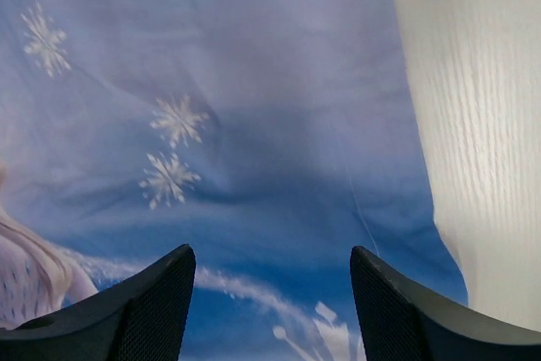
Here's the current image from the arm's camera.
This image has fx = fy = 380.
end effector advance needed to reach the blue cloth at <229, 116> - 4.8 inches
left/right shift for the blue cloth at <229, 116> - 1.1 inches left
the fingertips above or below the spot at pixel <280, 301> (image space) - above
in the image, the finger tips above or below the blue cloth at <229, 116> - below
